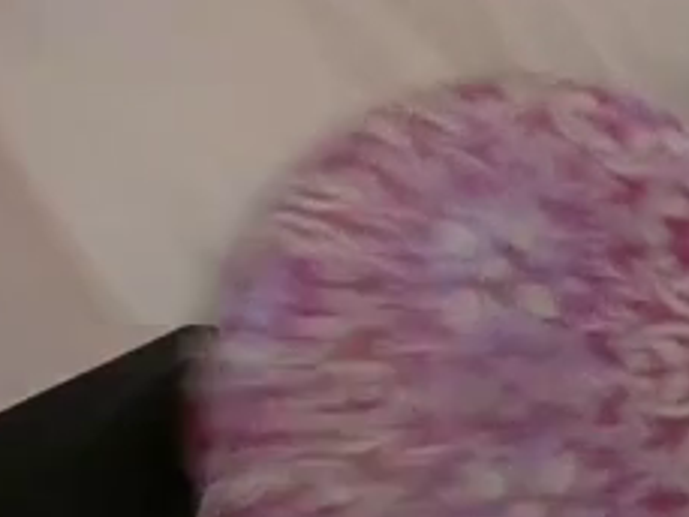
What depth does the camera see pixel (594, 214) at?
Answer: 0.092 m
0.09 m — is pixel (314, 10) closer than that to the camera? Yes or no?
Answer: no
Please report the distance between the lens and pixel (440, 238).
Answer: 0.094 m
